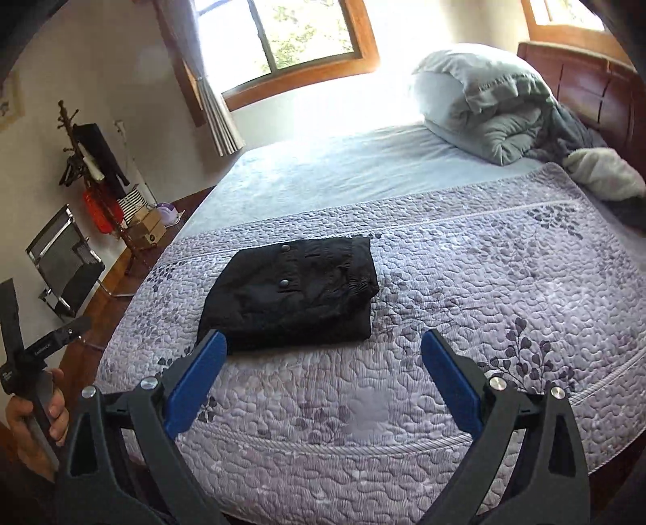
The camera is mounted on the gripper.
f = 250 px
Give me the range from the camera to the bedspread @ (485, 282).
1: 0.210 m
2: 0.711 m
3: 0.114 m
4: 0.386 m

4

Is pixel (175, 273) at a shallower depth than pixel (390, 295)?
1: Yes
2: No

2

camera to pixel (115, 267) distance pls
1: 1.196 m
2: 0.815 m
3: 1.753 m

3

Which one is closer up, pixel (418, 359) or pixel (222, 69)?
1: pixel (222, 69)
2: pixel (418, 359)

2

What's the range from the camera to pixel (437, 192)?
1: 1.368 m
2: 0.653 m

2

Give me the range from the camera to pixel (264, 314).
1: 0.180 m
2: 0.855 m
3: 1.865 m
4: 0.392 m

4

